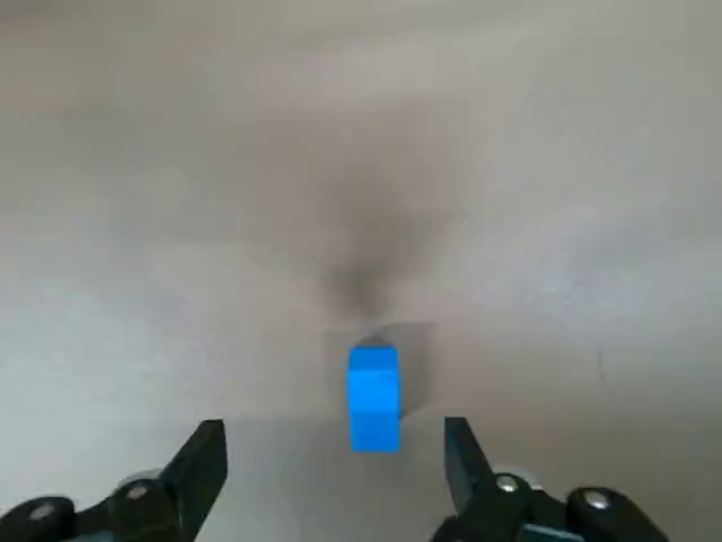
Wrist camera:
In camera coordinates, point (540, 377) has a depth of 7.5 inches.
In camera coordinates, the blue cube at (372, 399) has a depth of 6.5 inches.
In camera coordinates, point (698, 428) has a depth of 7.7 inches.
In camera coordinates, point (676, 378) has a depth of 7.5 inches.
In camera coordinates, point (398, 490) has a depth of 8.3 inches.
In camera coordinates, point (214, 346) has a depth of 7.5 inches.
